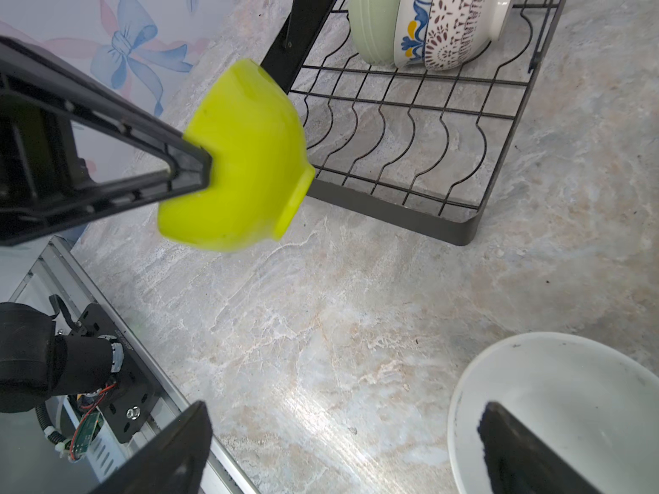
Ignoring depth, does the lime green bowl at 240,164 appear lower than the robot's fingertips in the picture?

no

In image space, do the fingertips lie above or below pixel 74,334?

below

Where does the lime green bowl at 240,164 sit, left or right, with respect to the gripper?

left

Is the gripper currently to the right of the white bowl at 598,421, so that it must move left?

no

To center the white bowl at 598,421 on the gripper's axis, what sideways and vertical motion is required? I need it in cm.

right by 18.0 cm, down by 10.5 cm

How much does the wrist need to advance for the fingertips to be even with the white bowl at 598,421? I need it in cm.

7.4 cm

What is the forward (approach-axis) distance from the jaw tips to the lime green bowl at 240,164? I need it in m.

0.085 m

